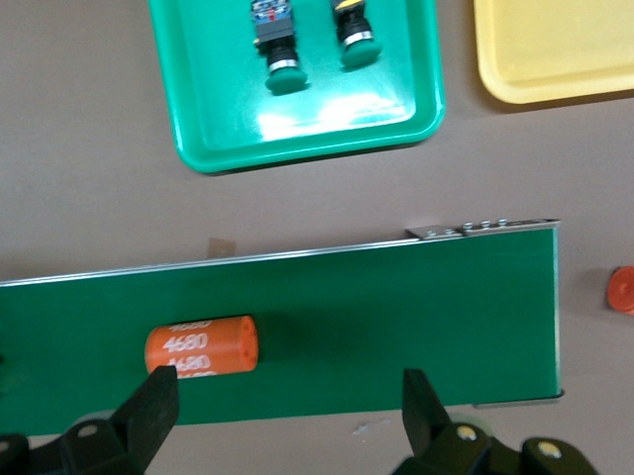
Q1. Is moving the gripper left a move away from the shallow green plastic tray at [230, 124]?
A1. no

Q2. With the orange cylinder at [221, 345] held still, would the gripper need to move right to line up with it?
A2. no

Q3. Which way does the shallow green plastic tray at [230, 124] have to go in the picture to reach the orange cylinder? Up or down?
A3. down

